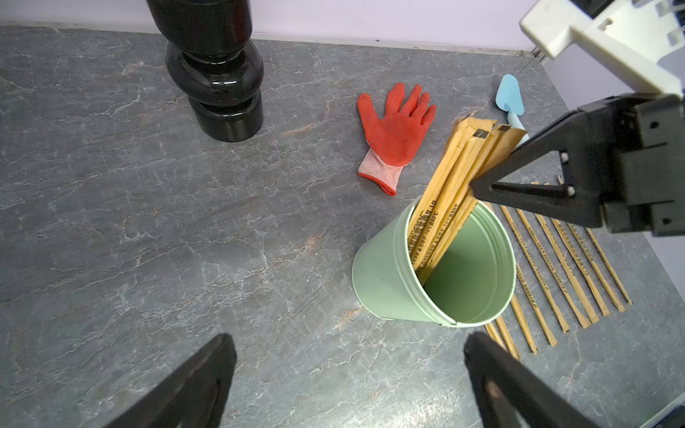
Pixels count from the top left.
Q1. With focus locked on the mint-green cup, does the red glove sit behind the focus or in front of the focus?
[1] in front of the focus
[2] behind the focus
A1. [2]

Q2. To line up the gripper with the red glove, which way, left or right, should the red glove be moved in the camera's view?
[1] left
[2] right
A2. [1]

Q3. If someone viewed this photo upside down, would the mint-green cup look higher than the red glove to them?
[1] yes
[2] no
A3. [1]

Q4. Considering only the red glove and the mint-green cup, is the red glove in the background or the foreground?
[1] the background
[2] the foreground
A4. [1]

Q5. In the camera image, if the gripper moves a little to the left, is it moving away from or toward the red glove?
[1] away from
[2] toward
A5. [1]

